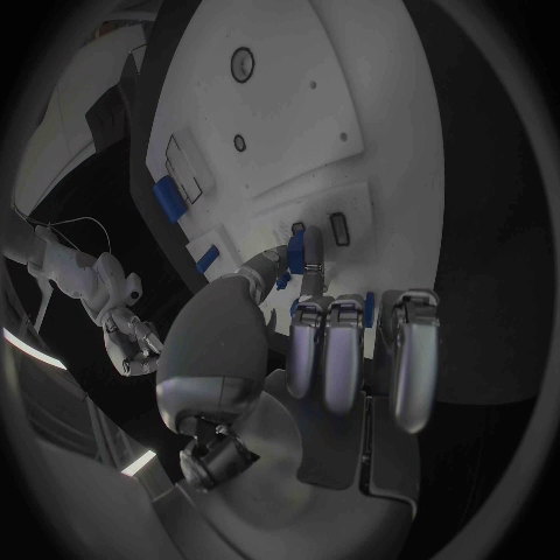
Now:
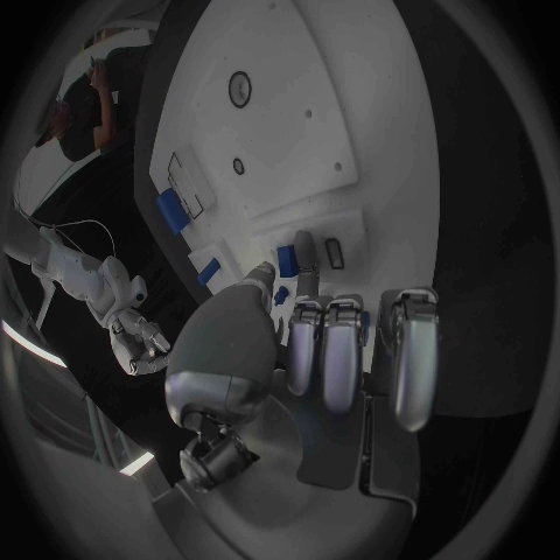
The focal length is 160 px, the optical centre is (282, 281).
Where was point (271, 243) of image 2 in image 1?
[273, 222]
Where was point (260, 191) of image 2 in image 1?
[262, 167]
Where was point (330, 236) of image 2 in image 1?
[335, 210]
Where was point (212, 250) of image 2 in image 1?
[211, 236]
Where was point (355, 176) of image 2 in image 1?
[361, 146]
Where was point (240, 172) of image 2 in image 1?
[242, 149]
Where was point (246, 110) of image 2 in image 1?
[249, 84]
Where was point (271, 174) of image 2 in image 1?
[273, 148]
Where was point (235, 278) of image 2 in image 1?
[234, 264]
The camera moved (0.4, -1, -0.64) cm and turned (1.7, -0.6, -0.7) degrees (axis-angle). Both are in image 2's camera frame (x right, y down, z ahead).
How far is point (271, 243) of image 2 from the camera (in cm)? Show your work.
Match in image 1: (273, 222)
Lens distortion: too large to triangulate
Depth: about 15.4 cm
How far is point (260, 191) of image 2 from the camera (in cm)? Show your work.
Match in image 1: (262, 167)
Lens distortion: too large to triangulate
Depth: about 12.4 cm
